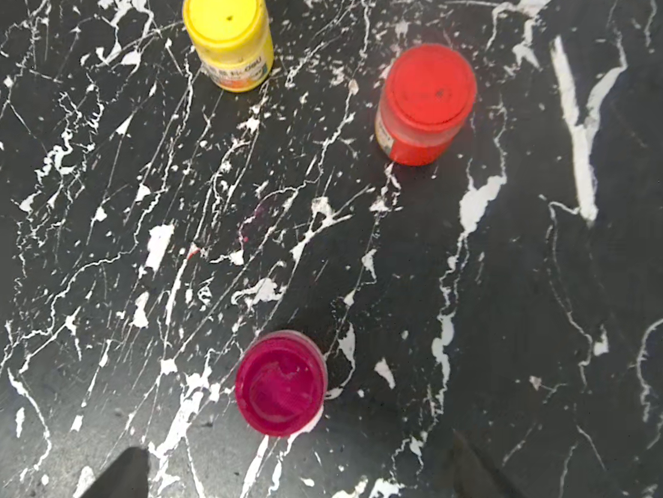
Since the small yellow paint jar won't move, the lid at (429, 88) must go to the left in the image to meet it.
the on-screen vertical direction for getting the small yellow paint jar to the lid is down
